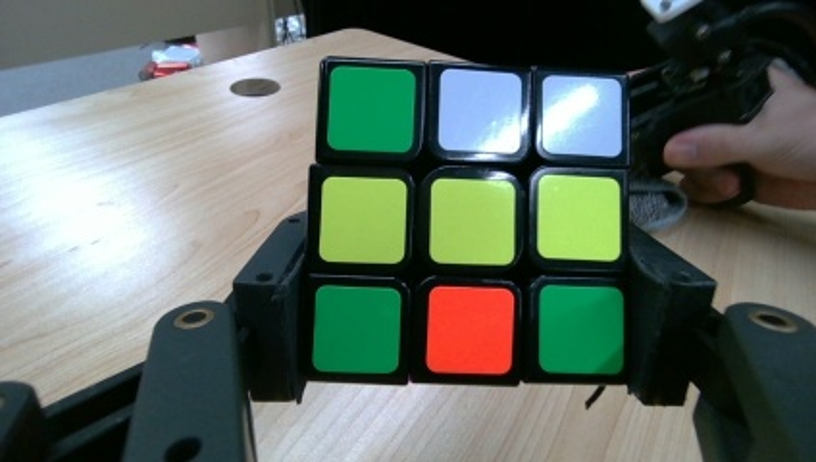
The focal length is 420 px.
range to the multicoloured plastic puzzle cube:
0.081 m.
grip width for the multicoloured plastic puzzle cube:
0.062 m.
